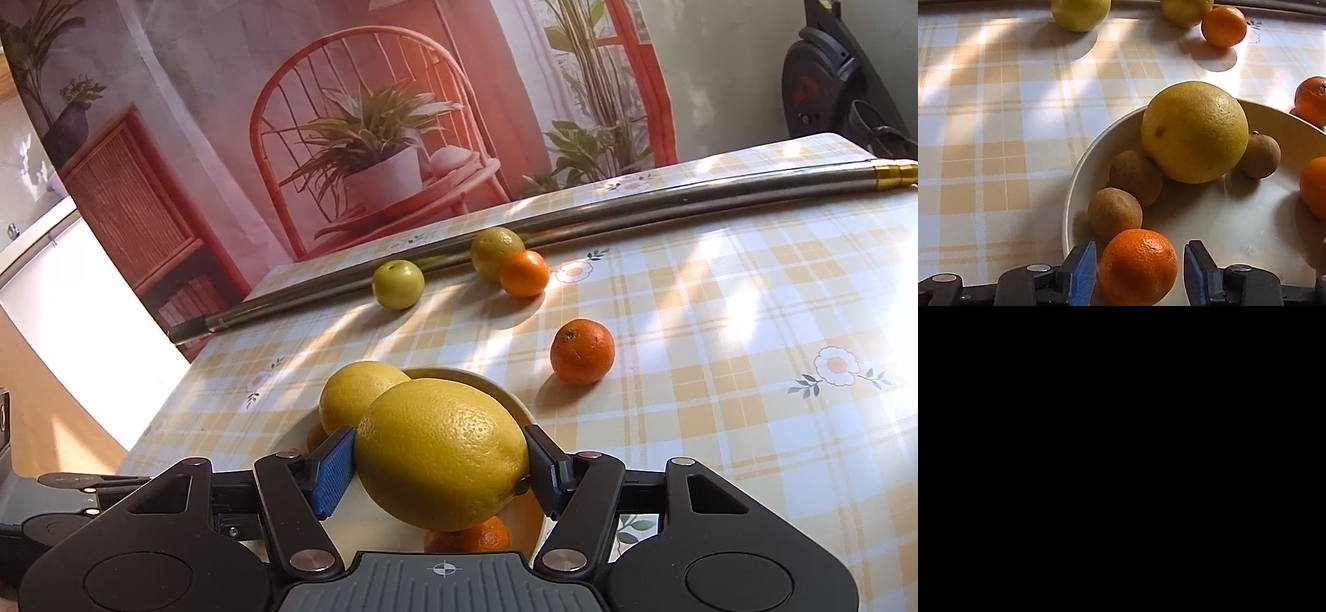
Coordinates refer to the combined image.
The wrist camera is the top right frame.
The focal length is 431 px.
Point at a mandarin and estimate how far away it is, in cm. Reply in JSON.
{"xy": [1318, 101], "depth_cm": 29.1}
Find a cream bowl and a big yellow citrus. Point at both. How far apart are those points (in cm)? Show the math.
Cream bowl: pixel (1238, 219), depth ≈ 23.2 cm
Big yellow citrus: pixel (1194, 131), depth ≈ 20.7 cm
Gap in the image plane ≈ 5.5 cm
Depth gap = 23.2 - 20.7 = 2.5 cm
Distance = sqrt(gap in the image plane^2 + depth gap^2) = sqrt(5.5^2 + 2.5^2) = 6.0 cm
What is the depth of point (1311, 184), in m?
0.234
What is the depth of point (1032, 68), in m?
0.295
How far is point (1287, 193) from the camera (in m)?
0.251
